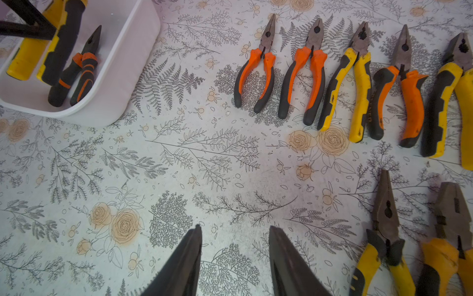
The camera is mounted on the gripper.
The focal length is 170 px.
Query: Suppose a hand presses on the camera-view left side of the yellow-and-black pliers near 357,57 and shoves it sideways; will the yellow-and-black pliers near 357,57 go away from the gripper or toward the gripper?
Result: away from the gripper
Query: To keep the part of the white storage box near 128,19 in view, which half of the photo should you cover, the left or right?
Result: right
